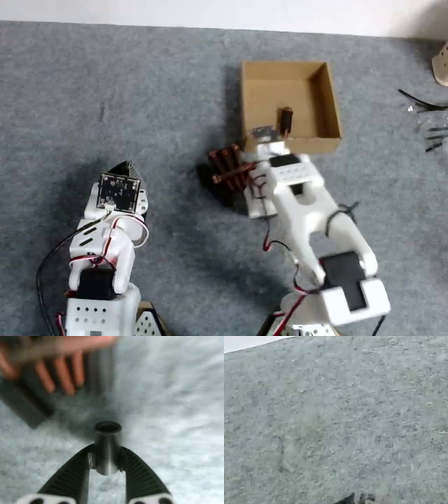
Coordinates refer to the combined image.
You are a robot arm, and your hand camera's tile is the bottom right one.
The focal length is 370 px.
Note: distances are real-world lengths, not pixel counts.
The distance separating point (267, 402) and point (410, 354) is roughly 0.151 meters.
Straight-line distance, point (391, 454) to point (307, 407): 0.111 meters.
Of point (372, 458) and point (268, 373), the shallower in depth is point (372, 458).
distance from point (372, 458) to point (268, 373) is roughly 0.191 meters
Point (401, 401) sits 0.324 meters from the camera.
Point (410, 354) appears at a camera distance of 0.375 meters.
